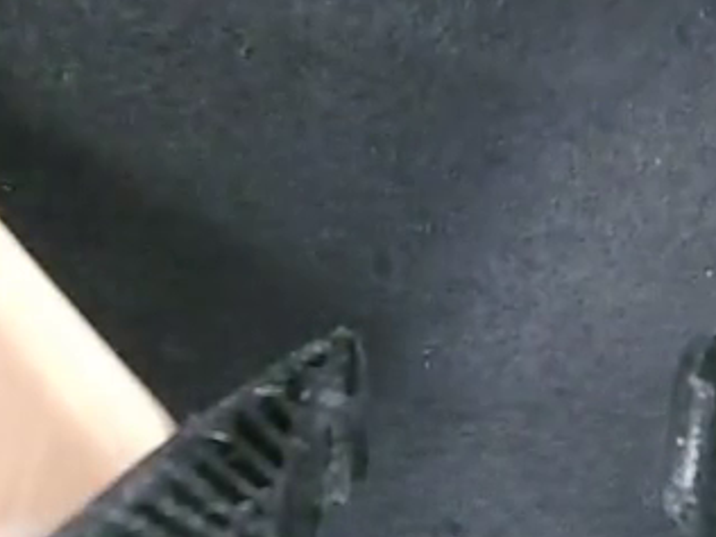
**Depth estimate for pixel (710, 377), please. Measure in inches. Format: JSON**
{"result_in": 4.6}

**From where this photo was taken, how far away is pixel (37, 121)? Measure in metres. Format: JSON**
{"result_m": 0.183}

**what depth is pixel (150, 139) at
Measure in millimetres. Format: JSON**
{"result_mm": 185}

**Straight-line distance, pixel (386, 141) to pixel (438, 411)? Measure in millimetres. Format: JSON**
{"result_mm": 62}

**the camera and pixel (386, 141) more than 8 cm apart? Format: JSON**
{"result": true}

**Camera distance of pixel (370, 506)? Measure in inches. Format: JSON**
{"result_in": 8.8}

